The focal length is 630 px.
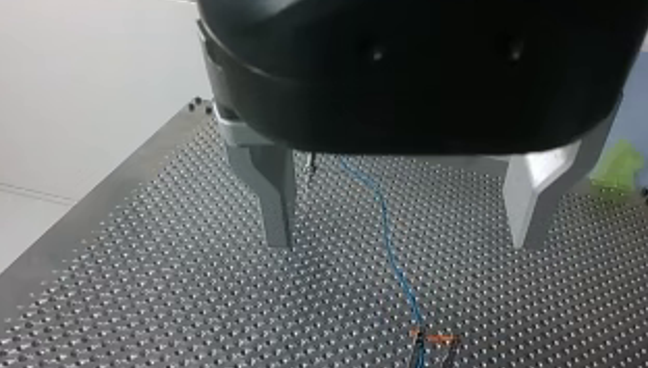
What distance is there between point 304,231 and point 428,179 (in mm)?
252

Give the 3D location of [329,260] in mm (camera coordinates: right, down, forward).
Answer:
(6, 95, 773)

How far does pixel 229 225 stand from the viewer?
2.669 ft

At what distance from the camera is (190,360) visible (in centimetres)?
61.7

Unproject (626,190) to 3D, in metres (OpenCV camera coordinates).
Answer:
(0.495, 0.010, 1.015)

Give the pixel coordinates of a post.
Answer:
[435, 335]

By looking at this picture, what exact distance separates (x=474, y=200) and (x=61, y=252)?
1.845 ft

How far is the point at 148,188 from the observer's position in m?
0.869

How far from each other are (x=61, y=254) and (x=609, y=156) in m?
0.844

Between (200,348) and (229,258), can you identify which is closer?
(200,348)

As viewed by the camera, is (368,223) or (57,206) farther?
(57,206)

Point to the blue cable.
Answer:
[391, 252]

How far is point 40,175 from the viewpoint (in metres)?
1.939

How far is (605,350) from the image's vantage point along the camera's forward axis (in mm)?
686

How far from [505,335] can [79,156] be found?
4.955 ft

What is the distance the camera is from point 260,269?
746 millimetres

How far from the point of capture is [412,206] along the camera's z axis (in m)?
0.899

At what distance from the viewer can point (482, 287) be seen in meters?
0.757

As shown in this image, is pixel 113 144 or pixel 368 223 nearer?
pixel 368 223
